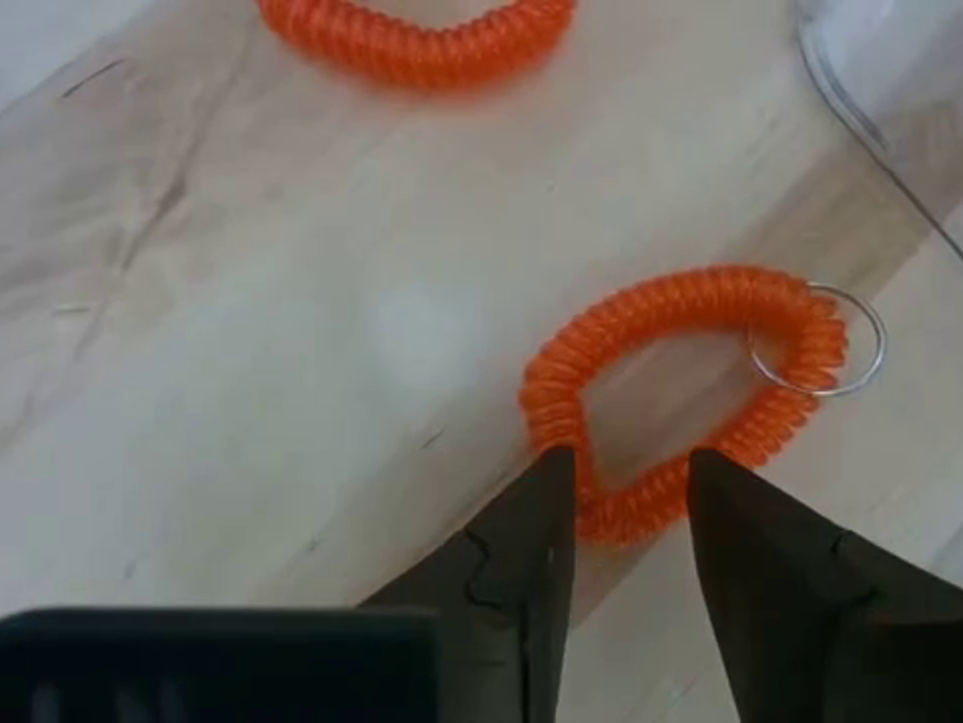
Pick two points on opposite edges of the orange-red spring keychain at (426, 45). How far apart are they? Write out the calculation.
Physical size ≈ 4.3 cm
Edges: (293, 45), (554, 45)
Size in the image = 554 − 293 = 261 px
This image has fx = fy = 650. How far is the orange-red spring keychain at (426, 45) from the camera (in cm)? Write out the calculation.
Depth = focal length × physical size / size in the image = 650 × 4.3 / 261 = 10.7 cm
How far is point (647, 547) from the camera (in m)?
0.111
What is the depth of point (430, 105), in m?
0.110
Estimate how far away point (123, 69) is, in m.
0.103
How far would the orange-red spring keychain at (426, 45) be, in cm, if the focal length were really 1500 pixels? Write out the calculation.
Depth = focal length × physical size / size in the image = 1500 × 4.3 / 261 = 24.7 cm
